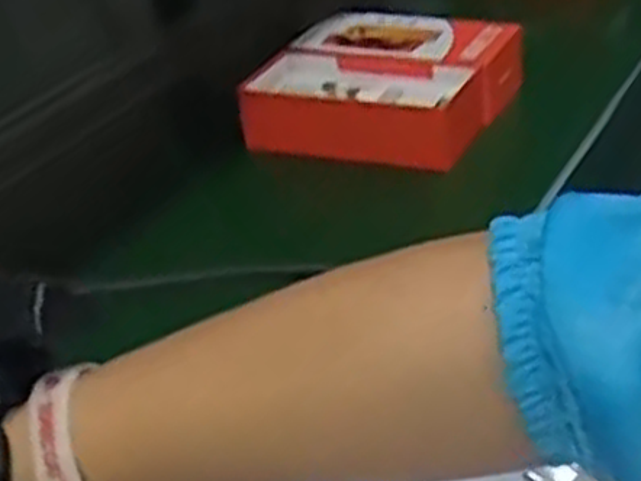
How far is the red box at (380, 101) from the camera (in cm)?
87.9
